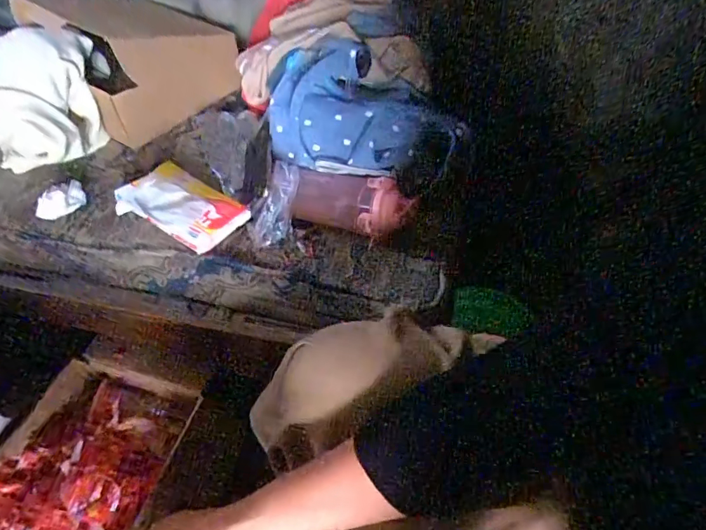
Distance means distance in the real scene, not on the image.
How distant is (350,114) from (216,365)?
16.35 inches

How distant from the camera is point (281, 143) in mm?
683

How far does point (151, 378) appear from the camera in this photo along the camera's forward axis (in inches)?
29.22

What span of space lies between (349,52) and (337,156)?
0.442 ft

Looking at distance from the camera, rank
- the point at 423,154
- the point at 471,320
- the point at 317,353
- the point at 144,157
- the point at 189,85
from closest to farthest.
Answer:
the point at 317,353, the point at 471,320, the point at 423,154, the point at 144,157, the point at 189,85

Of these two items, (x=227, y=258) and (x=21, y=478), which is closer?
(x=227, y=258)

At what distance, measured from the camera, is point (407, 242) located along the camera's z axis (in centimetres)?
62.4

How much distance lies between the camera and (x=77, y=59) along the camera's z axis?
0.684m

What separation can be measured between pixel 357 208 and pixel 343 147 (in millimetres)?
101

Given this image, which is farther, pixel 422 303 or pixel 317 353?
pixel 422 303

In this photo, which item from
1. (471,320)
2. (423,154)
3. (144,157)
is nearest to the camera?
(471,320)

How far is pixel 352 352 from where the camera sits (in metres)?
0.419

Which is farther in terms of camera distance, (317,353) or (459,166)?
(459,166)

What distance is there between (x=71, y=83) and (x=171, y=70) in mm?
207

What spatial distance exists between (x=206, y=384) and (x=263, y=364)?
125 mm

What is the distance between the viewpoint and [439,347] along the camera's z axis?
1.379 ft

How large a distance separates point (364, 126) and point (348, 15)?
0.186 m

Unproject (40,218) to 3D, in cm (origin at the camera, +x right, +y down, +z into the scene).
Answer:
(-44.1, -6.6, 66.1)

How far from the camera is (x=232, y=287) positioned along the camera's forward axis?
62.5 cm

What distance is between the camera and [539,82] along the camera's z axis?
444 millimetres

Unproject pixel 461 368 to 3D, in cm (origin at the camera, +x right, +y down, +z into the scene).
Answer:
(9.2, 8.8, 39.9)

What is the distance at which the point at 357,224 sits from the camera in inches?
24.71

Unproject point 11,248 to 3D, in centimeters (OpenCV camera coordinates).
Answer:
(-49.0, -2.3, 67.1)
